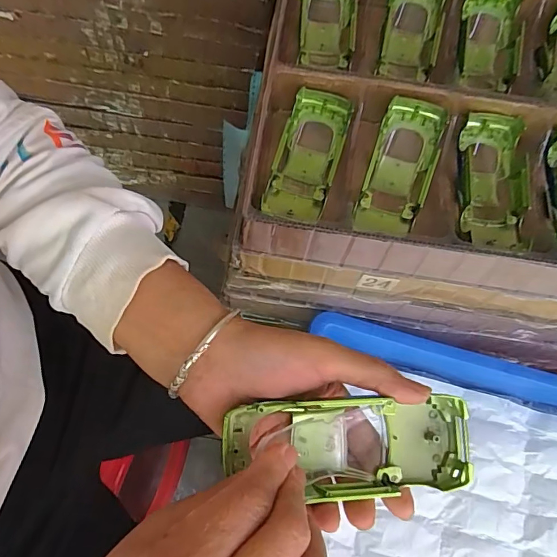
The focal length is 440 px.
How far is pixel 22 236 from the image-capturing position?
266 millimetres

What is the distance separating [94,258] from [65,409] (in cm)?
23.7

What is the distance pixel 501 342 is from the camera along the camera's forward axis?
0.505 metres

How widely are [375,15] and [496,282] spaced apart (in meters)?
0.316

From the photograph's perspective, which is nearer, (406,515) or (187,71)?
(406,515)

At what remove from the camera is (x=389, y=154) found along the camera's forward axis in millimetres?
428

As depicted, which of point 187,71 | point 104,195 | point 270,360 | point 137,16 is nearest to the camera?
point 270,360

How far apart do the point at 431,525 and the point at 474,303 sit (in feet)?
0.772

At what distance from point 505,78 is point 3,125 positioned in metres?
0.441

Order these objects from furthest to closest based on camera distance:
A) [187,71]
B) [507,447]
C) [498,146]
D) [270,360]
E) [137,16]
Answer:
[187,71] > [137,16] > [507,447] > [498,146] > [270,360]

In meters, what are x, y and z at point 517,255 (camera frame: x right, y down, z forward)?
(0.186, -0.016, 0.366)

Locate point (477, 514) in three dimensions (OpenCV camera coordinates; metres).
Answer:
(0.210, 0.252, 0.458)

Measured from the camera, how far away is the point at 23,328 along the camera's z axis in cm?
34.6

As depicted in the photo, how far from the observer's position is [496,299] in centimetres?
42.6

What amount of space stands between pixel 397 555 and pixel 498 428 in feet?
0.593

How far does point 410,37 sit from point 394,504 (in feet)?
1.454

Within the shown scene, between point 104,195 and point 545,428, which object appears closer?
point 104,195

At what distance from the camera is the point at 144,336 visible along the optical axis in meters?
0.245

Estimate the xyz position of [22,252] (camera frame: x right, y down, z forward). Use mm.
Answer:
(-164, -16, 275)

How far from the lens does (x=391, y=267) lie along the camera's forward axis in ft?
1.275

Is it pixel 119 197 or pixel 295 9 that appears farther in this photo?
pixel 295 9

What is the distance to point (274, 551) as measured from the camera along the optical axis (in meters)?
0.161

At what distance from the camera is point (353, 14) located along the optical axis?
17.89 inches
